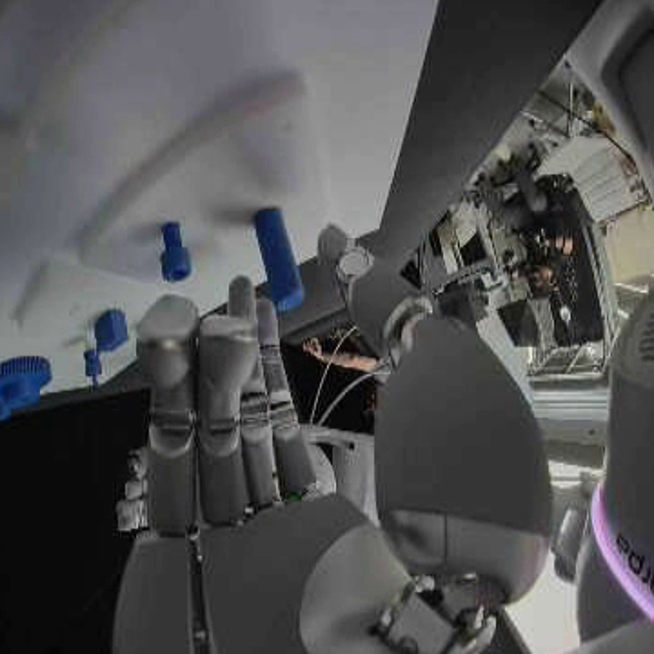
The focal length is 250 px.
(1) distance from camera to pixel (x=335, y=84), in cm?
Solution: ~7.6 centimetres.
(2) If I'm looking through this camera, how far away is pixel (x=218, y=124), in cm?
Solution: ~6.9 centimetres.
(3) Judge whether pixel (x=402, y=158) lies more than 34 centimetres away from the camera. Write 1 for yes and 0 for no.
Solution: 0
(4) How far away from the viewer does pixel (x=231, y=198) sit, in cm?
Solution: ~10.4 centimetres.
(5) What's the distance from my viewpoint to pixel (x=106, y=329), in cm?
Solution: ~11.7 centimetres.
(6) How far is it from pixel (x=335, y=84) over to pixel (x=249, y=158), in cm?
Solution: ~4.1 centimetres.
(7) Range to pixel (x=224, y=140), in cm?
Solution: ~7.5 centimetres.
